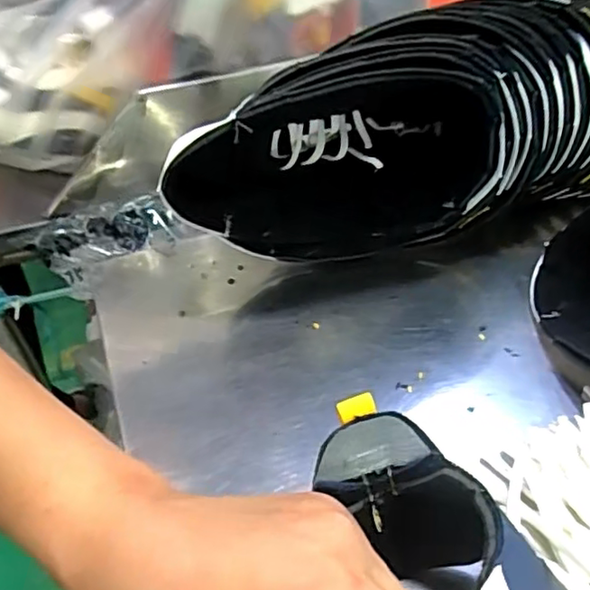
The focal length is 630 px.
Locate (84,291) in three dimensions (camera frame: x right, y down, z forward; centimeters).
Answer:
(-19.6, 0.0, 62.4)

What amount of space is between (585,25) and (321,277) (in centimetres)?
28.7

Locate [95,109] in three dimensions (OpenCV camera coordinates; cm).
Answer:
(-17.0, -15.8, 58.8)

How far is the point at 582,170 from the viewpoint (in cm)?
52.4

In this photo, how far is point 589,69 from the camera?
49.3 cm

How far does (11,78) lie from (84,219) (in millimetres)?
121

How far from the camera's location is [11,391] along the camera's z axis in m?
0.275

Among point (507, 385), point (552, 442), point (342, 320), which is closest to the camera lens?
point (552, 442)

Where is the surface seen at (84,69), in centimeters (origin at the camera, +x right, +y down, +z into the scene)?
(-17.7, -18.9, 58.2)

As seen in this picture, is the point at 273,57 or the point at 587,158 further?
the point at 273,57

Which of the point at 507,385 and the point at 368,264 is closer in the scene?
the point at 507,385

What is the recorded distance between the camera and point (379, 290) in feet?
1.621

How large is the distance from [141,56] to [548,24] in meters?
0.335

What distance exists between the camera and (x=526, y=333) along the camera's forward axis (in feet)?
1.441

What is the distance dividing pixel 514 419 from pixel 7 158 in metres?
0.514

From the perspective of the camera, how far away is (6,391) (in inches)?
10.73

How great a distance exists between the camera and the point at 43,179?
65.6 centimetres

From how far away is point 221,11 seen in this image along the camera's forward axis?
54.7 centimetres

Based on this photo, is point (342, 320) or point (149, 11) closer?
point (342, 320)

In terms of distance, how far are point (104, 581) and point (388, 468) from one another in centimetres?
12.6

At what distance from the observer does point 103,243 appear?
0.602 meters

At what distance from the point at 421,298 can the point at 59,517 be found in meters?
0.325

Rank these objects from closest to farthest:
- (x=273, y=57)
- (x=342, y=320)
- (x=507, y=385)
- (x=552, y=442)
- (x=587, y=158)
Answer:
(x=552, y=442) < (x=507, y=385) < (x=342, y=320) < (x=587, y=158) < (x=273, y=57)
